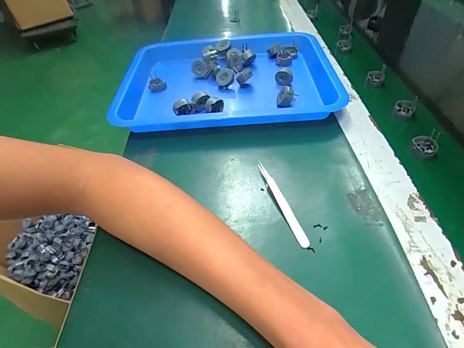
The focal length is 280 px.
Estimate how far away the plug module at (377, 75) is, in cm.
45.3
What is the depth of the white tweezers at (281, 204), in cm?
29.3
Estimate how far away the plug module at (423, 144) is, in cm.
34.6
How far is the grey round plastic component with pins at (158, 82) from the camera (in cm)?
46.8
